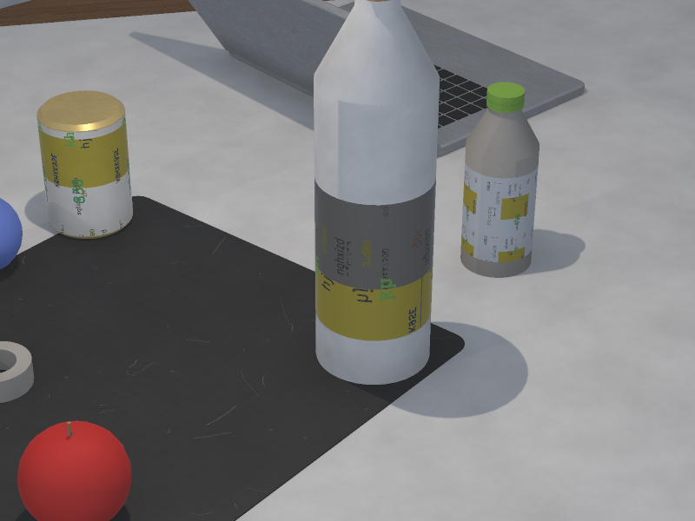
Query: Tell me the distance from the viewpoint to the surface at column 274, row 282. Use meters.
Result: ~1.31 m
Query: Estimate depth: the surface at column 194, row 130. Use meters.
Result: ~1.55 m
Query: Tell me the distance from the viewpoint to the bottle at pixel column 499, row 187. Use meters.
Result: ~1.28 m
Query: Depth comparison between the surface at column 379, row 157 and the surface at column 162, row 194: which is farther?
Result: the surface at column 162, row 194
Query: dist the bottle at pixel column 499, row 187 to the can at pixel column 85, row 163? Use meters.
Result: ~0.35 m
